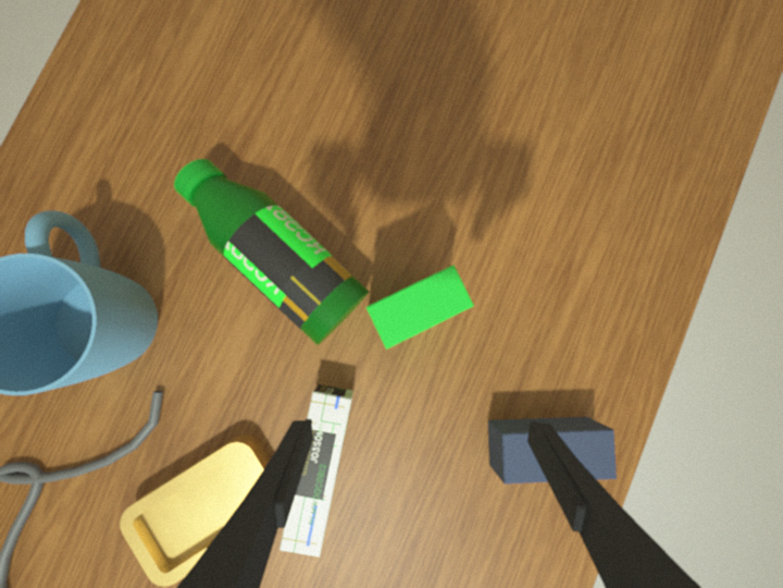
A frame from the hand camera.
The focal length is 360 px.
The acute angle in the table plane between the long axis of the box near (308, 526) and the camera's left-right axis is 79°.
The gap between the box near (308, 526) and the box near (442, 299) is 4 cm.
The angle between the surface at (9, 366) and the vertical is 2°.
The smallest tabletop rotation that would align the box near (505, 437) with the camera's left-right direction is 1°.
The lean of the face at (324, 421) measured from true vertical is 90°.
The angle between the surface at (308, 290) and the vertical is 88°.
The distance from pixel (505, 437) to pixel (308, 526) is 14 cm.
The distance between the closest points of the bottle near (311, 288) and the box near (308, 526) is 3 cm.
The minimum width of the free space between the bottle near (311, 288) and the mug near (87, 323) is 6 cm.
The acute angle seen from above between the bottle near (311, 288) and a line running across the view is 43°.
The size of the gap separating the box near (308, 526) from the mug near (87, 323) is 12 cm.
